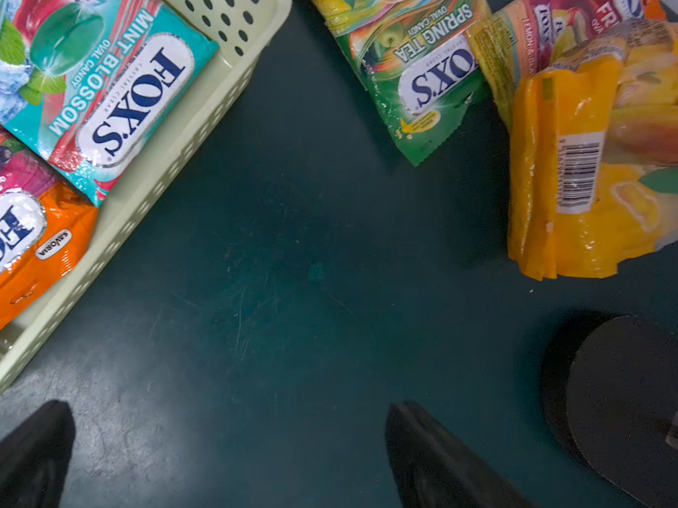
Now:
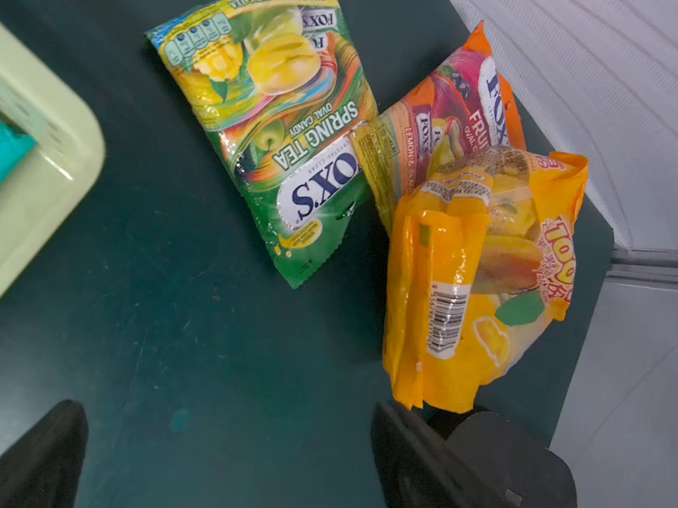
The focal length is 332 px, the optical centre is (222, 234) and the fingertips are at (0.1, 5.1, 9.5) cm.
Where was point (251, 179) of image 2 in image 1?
[375, 70]
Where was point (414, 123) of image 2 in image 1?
[532, 14]
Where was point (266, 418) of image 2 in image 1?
[390, 286]
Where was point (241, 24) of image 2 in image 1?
out of view
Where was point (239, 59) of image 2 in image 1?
out of view
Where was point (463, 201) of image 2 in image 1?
[591, 63]
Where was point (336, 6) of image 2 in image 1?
out of view
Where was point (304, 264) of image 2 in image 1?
[424, 144]
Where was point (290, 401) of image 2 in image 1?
[411, 274]
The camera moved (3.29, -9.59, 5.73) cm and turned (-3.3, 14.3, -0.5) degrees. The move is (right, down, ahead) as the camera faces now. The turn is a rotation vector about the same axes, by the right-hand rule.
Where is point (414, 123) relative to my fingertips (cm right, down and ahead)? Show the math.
Same point in image 1: (532, 14)
Lens distortion: small, but non-square pixels can throw off triangulation
Depth ≈ 23.5 cm
Right of the camera ≈ 13.6 cm
Down from the camera ≈ -7.3 cm
Offset = (right, down, depth) - fingertips = (13.6, -7.3, 23.5) - (0.1, 5.1, 9.5) = (13.5, -12.4, 14.0) cm
Between the fingers? no
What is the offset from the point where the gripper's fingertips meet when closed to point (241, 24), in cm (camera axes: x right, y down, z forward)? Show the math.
Same point in image 1: out of view, so can't triangulate
Depth ≈ 19.8 cm
Right of the camera ≈ 1.1 cm
Down from the camera ≈ -11.7 cm
Offset = (right, down, depth) - fingertips = (1.1, -11.7, 19.8) - (0.1, 5.1, 9.5) = (1.0, -16.8, 10.3) cm
Between the fingers? no
